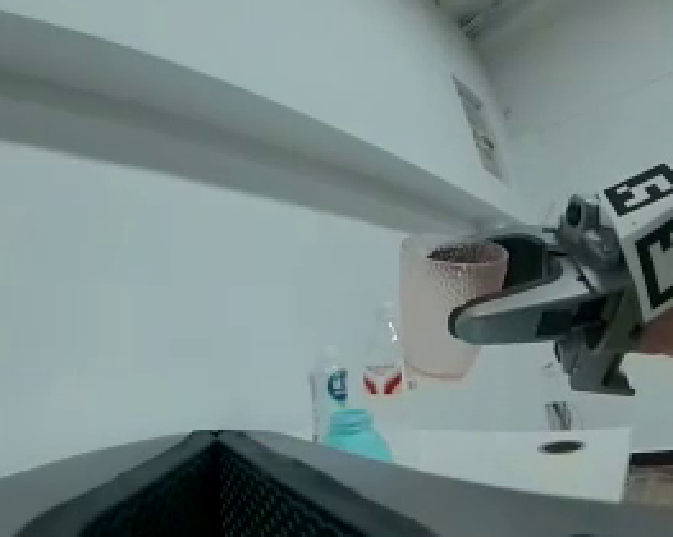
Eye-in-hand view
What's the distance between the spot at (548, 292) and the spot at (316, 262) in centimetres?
84.3 cm.
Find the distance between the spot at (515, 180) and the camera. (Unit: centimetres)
248.8 cm.
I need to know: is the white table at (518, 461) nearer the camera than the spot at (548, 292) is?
No.
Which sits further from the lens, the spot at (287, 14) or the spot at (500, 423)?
The spot at (500, 423).
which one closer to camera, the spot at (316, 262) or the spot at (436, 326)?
The spot at (436, 326).
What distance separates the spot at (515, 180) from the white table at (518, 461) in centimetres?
231.8 cm.
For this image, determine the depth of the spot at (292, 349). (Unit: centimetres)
94.2 cm.
